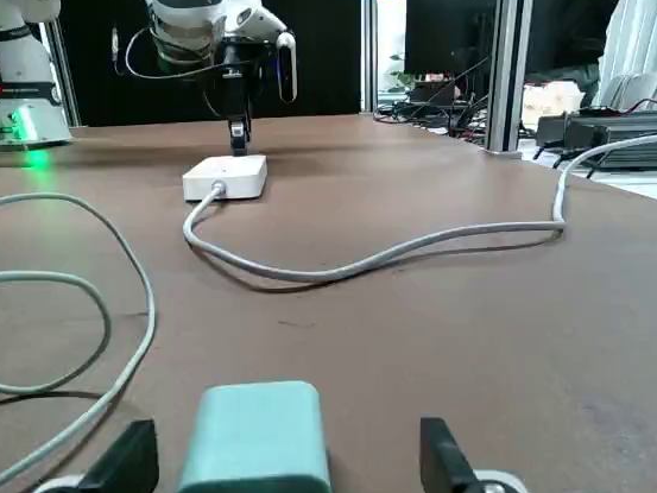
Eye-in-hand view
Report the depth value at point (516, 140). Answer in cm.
75.5 centimeters
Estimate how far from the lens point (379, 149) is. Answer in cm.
89.7 centimeters
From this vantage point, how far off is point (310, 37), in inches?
67.1 inches
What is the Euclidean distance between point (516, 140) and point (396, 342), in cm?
63.1 centimeters
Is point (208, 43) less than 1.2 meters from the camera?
yes
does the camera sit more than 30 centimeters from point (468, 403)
no
